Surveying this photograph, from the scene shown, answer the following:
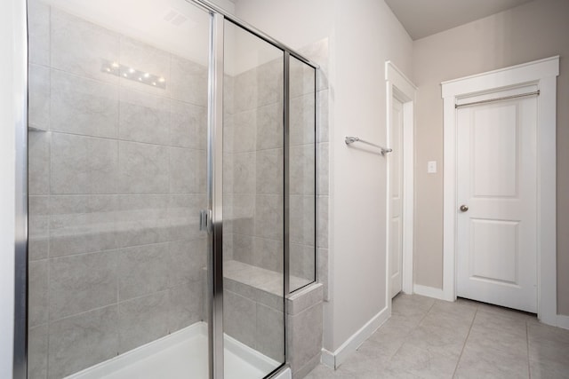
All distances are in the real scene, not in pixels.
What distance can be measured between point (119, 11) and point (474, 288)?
338cm

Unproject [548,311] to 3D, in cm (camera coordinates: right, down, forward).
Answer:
(204, 94, 213)

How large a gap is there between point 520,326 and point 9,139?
306 cm

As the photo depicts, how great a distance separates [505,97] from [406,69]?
0.86 metres

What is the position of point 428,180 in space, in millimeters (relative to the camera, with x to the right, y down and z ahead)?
(1425, -88, 2730)

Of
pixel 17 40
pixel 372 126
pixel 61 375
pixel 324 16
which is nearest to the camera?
pixel 17 40

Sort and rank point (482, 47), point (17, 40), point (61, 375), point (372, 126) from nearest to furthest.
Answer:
1. point (17, 40)
2. point (61, 375)
3. point (372, 126)
4. point (482, 47)

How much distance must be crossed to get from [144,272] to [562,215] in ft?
9.81

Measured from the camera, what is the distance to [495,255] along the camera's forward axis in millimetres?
2461

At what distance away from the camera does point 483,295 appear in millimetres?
2514

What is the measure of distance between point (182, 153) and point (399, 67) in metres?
2.08

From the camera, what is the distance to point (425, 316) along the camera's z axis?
227 cm

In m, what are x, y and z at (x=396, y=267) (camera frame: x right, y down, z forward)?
(1.11, 0.77, 2.71)

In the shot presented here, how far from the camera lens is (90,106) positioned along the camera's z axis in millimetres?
1371

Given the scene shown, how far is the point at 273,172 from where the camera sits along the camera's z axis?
5.06ft

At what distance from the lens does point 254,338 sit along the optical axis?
141cm

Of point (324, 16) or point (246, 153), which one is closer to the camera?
point (246, 153)

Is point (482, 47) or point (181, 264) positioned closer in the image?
point (181, 264)

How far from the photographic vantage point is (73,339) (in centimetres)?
138

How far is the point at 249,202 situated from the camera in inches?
56.1

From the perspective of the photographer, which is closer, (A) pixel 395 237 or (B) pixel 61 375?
(B) pixel 61 375

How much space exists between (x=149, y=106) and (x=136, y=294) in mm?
1073

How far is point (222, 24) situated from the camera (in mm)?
1236
